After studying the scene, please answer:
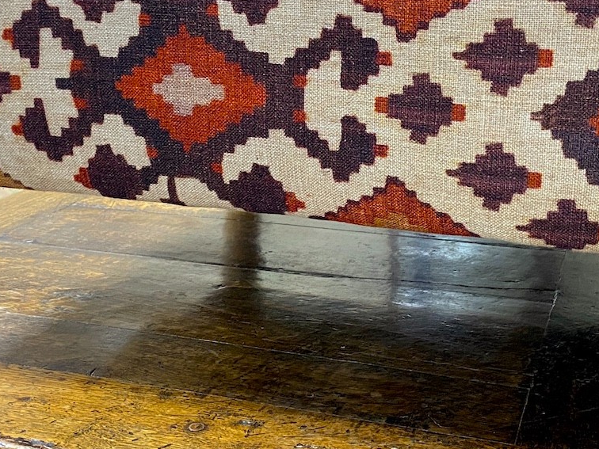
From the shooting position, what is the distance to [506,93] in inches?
23.1

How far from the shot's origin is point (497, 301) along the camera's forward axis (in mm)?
1055

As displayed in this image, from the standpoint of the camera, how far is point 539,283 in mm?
1118

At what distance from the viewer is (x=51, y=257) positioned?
1.20m

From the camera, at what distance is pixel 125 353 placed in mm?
889

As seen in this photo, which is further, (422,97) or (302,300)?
(302,300)

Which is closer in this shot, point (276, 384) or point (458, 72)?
point (458, 72)

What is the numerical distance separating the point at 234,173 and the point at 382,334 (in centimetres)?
35

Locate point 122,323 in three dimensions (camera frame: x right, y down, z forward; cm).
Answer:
(-19, 11, 97)

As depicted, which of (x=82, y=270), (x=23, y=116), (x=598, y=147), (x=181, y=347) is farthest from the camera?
(x=82, y=270)

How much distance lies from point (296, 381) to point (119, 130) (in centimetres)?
29

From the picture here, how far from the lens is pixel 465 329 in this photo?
962mm

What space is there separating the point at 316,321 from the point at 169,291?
0.20m

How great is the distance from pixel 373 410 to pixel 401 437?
5 centimetres

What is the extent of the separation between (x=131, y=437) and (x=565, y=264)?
70 centimetres

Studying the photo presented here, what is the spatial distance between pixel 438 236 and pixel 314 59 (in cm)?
77

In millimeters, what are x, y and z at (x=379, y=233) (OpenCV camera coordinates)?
(124, 13, 1358)

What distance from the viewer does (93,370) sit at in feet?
2.79

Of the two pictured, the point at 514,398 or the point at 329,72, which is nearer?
the point at 329,72

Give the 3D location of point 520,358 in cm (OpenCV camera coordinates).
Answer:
(22, 13, 88)

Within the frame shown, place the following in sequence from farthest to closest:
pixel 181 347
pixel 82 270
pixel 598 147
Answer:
pixel 82 270 > pixel 181 347 > pixel 598 147

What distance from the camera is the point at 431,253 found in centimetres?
124

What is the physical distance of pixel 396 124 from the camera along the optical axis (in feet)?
2.03
